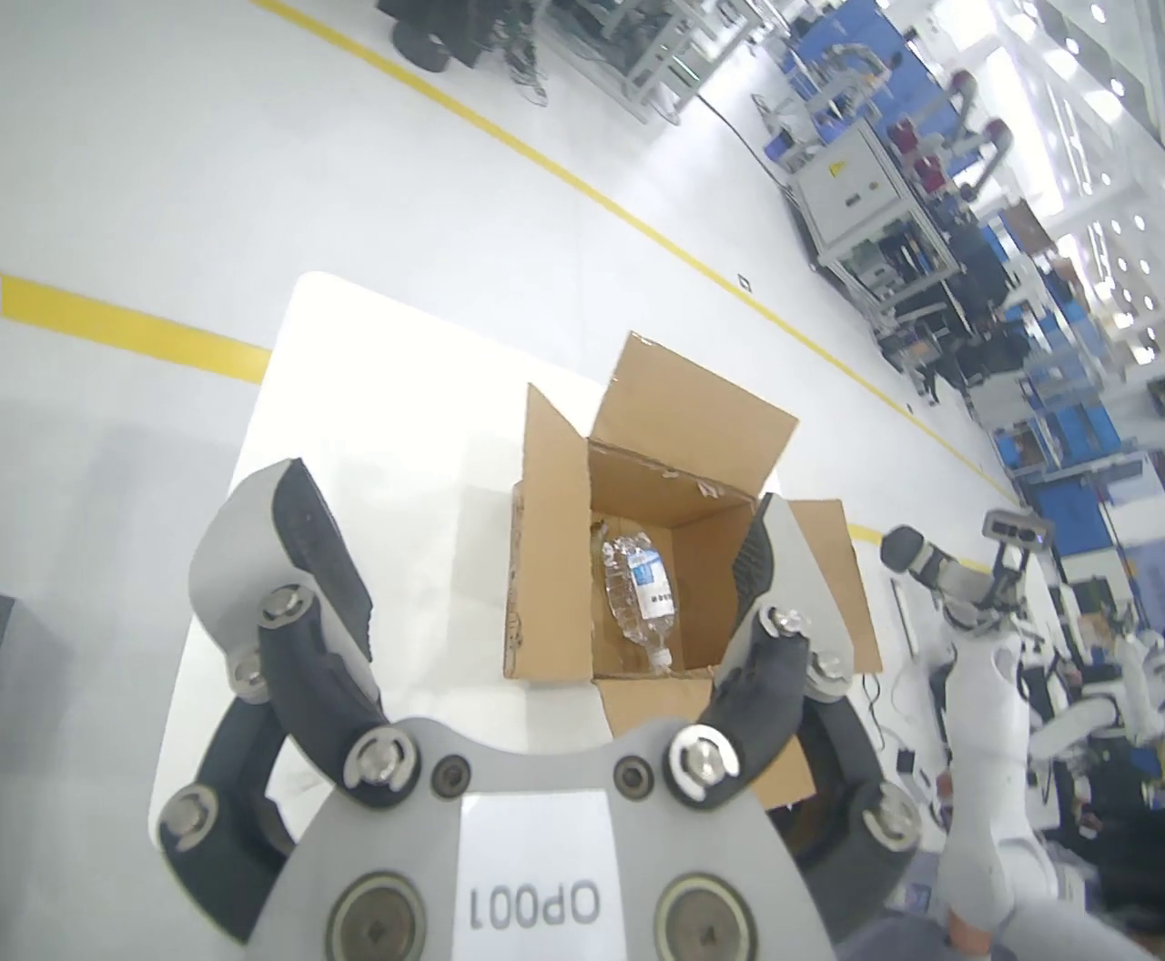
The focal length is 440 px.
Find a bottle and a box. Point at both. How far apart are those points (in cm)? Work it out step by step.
Bottle: pixel (641, 601), depth ~ 57.1 cm
Box: pixel (677, 459), depth ~ 51.9 cm
Difference across the image ~ 18.9 cm
Depth difference = 57.1 - 51.9 = 5.2 cm
Total distance = sqrt(difference across the image**2 + depth difference**2) = sqrt(18.9**2 + 5.2**2) = 19.6 cm
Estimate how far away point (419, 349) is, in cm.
57.0
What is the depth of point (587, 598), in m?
0.389
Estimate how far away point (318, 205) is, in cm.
125.4
